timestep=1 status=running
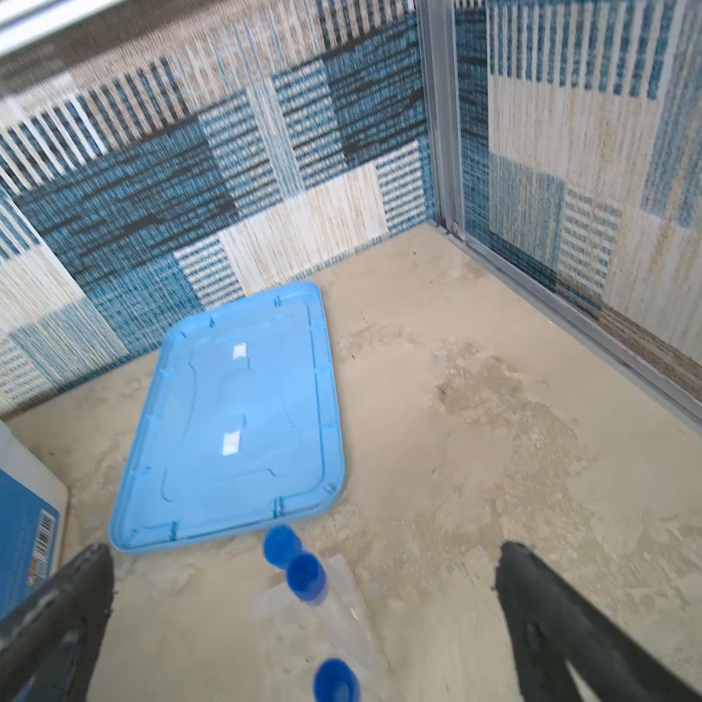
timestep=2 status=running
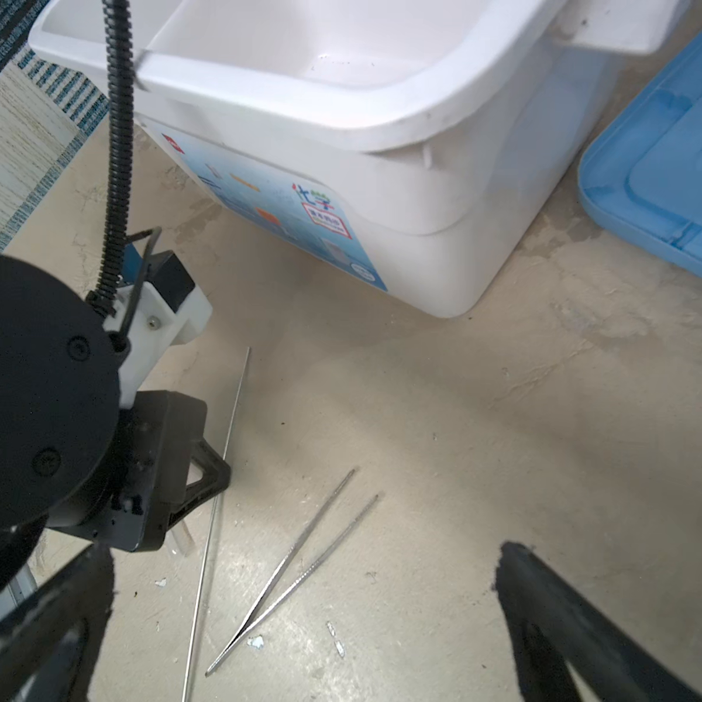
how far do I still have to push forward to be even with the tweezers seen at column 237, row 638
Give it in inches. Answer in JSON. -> {"result_in": 3.0}
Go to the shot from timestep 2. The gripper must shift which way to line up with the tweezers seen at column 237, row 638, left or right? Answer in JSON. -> {"result": "left"}
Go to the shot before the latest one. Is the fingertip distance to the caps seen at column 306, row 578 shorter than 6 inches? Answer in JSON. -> {"result": true}
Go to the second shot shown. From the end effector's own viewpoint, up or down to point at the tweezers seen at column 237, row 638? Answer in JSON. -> {"result": "down"}
